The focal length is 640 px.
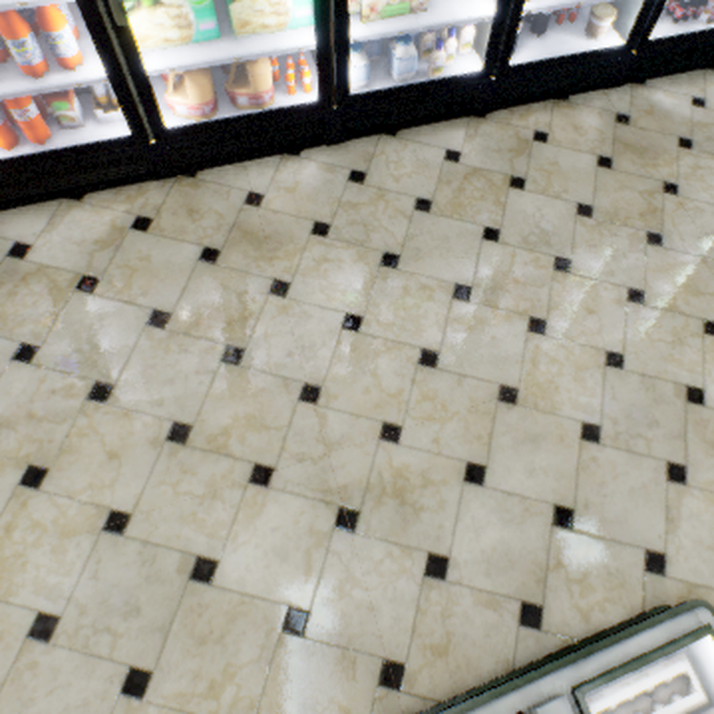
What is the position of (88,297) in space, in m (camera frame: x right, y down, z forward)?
(-1.37, -0.33, 3.44)

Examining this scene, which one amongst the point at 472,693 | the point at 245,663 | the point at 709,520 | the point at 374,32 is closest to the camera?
the point at 472,693

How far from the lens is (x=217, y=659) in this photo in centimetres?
277

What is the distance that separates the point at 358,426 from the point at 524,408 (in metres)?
0.83

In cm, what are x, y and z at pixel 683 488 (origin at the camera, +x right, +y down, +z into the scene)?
(157, 62, 301)

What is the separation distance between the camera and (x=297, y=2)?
3.11 metres

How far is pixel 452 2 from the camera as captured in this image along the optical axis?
336cm

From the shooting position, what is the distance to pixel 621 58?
3879mm

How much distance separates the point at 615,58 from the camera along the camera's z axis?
12.7ft

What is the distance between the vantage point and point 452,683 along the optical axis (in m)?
2.72

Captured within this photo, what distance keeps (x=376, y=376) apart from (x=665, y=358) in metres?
1.54

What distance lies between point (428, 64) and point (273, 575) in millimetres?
2986

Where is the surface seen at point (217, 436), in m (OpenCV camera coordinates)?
(-0.63, 0.35, 3.13)

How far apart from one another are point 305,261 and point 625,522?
6.83ft

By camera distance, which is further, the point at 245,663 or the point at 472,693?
the point at 245,663

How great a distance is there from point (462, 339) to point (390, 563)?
115 centimetres

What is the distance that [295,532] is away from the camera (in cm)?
296

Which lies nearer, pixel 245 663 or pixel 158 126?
pixel 245 663

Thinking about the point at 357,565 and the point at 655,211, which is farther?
the point at 655,211

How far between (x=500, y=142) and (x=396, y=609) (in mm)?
2762

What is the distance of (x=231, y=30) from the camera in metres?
3.23

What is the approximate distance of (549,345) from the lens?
10.9 feet

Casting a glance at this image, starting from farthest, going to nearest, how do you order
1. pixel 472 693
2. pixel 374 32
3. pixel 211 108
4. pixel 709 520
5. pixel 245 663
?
1. pixel 211 108
2. pixel 374 32
3. pixel 709 520
4. pixel 245 663
5. pixel 472 693
